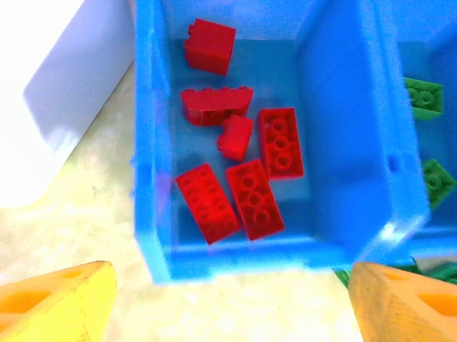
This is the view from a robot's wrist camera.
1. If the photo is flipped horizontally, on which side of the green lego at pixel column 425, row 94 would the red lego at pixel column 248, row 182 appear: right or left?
Right.
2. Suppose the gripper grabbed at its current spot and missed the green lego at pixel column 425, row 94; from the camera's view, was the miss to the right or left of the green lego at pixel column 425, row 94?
Left.
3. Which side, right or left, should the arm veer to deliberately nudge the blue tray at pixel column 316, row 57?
Right.
